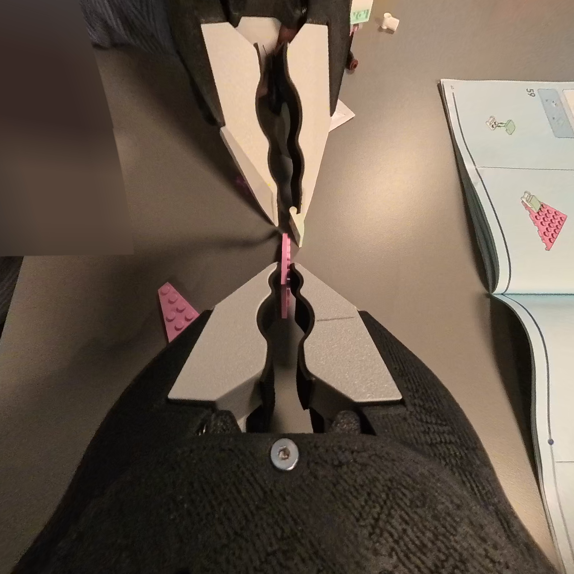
Operator: How far is the spot at (97, 15) from where the picture was taken?
A. 13.4 centimetres
B. 20.1 centimetres
Robot: B.
Operator: So how far away from us is the spot at (147, 254) in this picture?
A. 6.7 centimetres
B. 10.5 centimetres
C. 16.6 centimetres
D. 26.2 centimetres
Robot: C.
Operator: Give the depth of the spot at (383, 380) relative to the camera.
A. 12.9 centimetres
B. 6.9 centimetres
Robot: B.
Operator: How far is the spot at (485, 342) from where the picture was taken?
A. 42.7 centimetres
B. 25.3 centimetres
C. 15.0 centimetres
D. 72.1 centimetres
Robot: C.
Operator: From where this photo was taken, how far away is the spot at (272, 201)?
A. 32.1 centimetres
B. 3.5 centimetres
C. 15.4 centimetres
D. 7.4 centimetres
Robot: C.
Operator: Camera distance of the spot at (338, 214)?
A. 10.2 centimetres
B. 30.5 centimetres
C. 17.7 centimetres
D. 52.6 centimetres
Robot: C.
Operator: How far into the scene is the spot at (538, 336), counting from the camera?
A. 8.1 centimetres
B. 13.4 centimetres
Robot: B.
